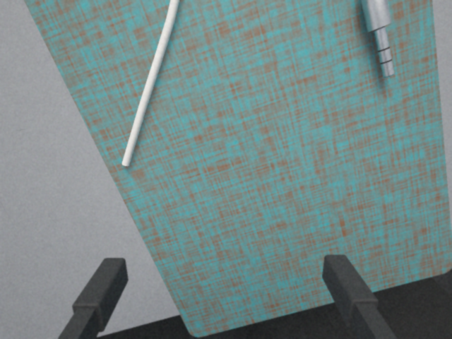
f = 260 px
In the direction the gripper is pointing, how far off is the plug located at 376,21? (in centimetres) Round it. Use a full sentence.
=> The along-axis distance from the fingertips to the plug located at 376,21 works out to 8 cm.
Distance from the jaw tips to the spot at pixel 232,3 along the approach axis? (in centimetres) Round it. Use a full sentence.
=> The forward distance from the fingertips along the tool axis to the spot at pixel 232,3 is 9 cm.
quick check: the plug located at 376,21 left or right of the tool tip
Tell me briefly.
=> The plug located at 376,21 lies to the gripper's right.
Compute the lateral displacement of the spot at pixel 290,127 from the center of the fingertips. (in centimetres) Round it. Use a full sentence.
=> The left/right displacement of the spot at pixel 290,127 relative to the tool tip is 5 cm right.
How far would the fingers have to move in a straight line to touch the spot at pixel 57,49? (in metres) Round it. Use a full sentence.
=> The gap from the gripper tips to the spot at pixel 57,49 is around 0.17 m.
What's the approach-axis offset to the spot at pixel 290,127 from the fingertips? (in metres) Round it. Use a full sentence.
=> Looking down the gripper's axis, the fingertips are behind the spot at pixel 290,127 by 0.09 m.
